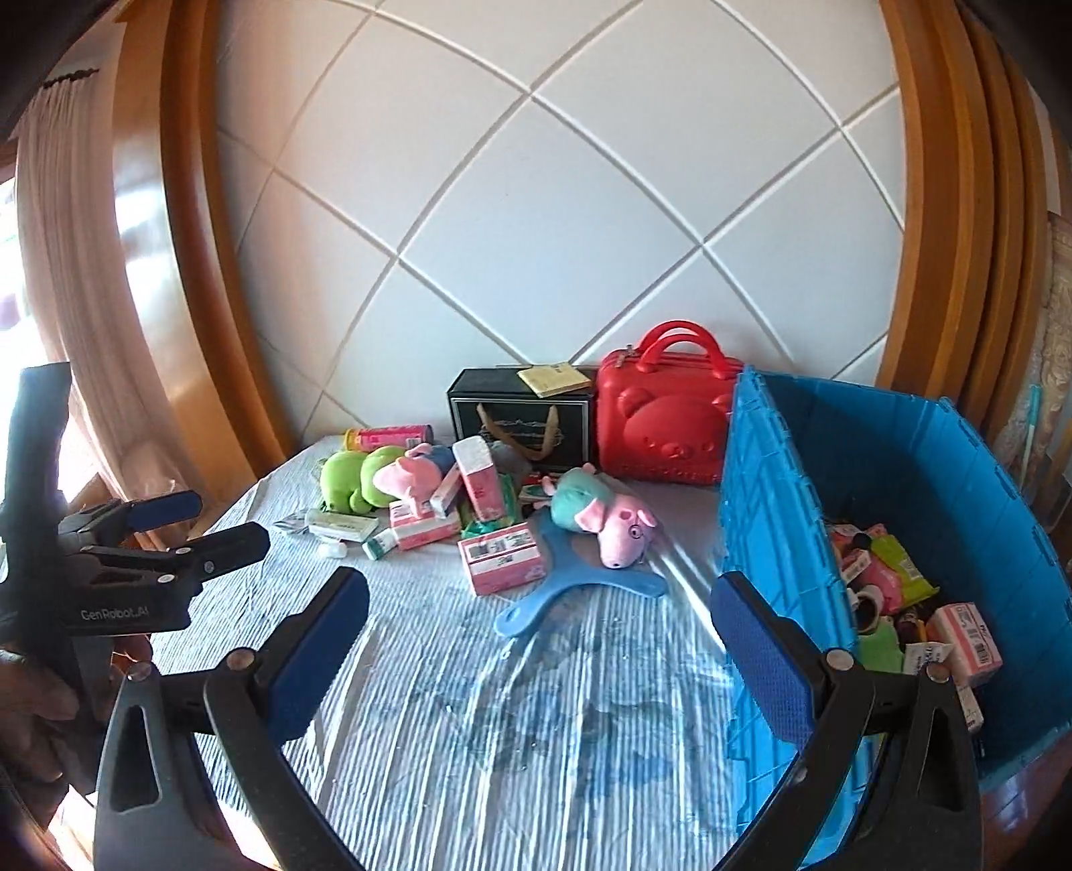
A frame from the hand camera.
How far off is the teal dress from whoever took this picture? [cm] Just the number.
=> 67
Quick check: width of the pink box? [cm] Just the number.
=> 11
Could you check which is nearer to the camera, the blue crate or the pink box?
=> blue crate
